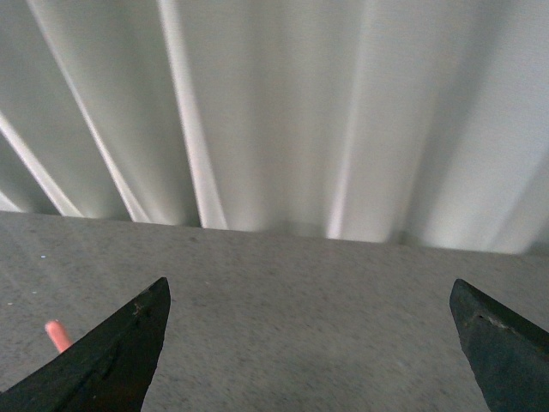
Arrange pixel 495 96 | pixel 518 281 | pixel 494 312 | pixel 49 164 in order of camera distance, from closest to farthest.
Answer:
1. pixel 494 312
2. pixel 495 96
3. pixel 518 281
4. pixel 49 164

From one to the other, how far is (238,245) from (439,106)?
322mm

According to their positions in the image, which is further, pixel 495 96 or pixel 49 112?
pixel 49 112

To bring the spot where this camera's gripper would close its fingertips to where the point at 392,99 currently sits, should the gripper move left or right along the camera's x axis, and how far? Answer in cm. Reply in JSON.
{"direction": "right", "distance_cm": 11.1}

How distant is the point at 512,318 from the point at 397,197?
388 mm

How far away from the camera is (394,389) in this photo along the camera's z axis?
1.166 feet

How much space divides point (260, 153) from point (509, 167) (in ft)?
0.944

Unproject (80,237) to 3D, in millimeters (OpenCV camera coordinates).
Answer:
(-314, 44, 546)

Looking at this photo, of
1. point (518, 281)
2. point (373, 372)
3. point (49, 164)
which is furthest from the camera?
point (49, 164)

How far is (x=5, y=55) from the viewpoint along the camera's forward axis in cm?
38.9

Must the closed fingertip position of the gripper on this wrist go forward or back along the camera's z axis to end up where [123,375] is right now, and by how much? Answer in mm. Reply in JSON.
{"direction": "back", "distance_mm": 26}

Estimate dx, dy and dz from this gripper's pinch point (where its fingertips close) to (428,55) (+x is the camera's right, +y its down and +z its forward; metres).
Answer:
(0.134, -0.166, 0.213)

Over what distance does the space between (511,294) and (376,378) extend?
214 mm

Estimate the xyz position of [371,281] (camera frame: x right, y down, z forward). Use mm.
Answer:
(128, 96, 455)

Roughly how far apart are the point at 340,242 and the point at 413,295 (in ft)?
0.408

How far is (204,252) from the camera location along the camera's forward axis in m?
0.510

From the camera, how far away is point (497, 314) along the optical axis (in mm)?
81

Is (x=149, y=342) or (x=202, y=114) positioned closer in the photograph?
(x=149, y=342)

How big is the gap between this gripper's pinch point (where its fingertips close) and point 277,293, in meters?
0.362

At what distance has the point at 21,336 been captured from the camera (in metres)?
0.425

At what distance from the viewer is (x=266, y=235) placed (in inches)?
20.76

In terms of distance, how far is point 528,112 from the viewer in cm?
33.1

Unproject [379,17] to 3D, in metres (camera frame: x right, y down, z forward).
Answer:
(0.089, -0.164, 0.289)

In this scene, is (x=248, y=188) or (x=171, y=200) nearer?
(x=248, y=188)

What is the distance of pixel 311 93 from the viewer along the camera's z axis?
15.56 inches

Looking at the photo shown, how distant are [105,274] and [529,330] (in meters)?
0.516

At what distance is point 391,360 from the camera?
37.8 centimetres
